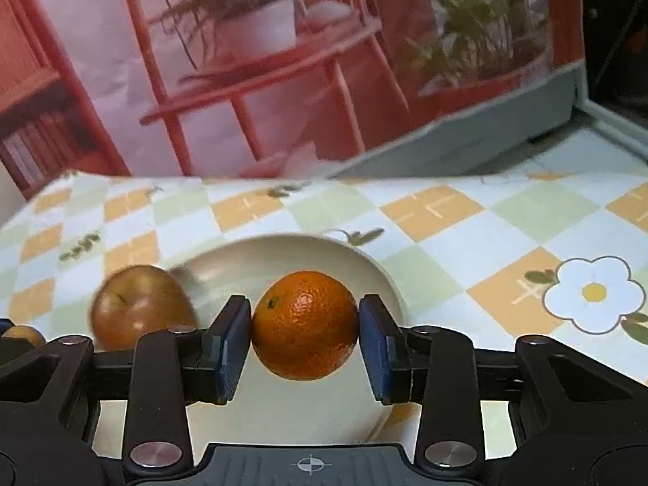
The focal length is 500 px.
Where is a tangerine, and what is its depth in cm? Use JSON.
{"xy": [303, 334], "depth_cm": 13.2}
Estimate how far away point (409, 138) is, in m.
1.009
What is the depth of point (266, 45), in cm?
84.6
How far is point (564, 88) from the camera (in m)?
1.079
